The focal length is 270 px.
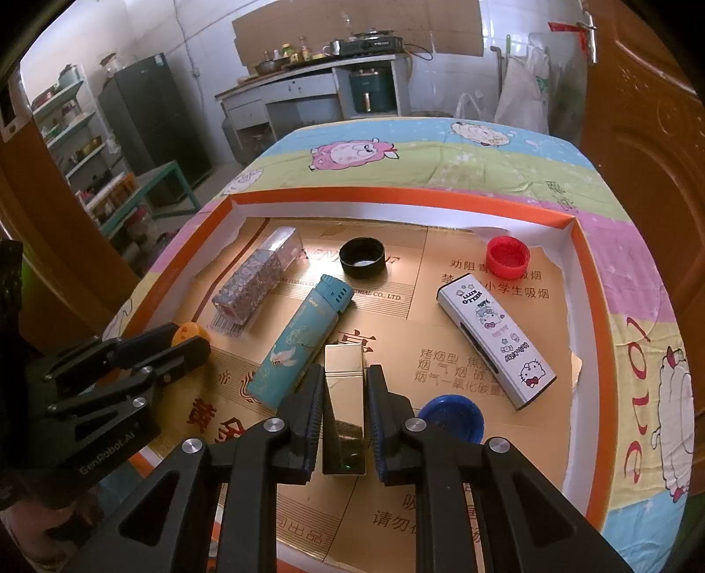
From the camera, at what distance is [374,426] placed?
0.256ft

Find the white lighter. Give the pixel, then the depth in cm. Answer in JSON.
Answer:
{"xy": [496, 340], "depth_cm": 12.0}

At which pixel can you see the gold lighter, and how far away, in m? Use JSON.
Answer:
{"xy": [345, 397], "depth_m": 0.108}

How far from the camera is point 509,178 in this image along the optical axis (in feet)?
0.75

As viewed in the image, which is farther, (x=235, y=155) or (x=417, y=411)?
(x=235, y=155)

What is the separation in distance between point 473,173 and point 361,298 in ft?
0.65

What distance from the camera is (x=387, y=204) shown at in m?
0.19

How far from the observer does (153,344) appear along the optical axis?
150 mm

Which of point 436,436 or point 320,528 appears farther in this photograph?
point 320,528

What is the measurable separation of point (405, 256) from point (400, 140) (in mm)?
239

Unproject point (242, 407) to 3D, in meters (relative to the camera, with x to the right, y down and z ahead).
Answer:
(-0.059, 0.059, 0.137)

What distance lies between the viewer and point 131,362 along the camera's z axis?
0.444 feet

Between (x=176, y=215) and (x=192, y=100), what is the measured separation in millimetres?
1376

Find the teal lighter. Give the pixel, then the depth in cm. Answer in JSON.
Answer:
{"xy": [300, 340], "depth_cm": 14.0}

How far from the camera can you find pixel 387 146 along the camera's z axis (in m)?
0.31

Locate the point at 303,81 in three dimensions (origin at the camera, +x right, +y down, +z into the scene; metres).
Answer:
(-0.247, -1.235, 1.145)

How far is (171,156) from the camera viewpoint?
5.986 feet

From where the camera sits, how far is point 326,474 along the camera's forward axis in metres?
0.09

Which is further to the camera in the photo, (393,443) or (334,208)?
(334,208)

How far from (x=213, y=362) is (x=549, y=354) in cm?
20.2

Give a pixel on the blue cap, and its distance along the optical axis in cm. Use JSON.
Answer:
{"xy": [452, 417], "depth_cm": 10.6}
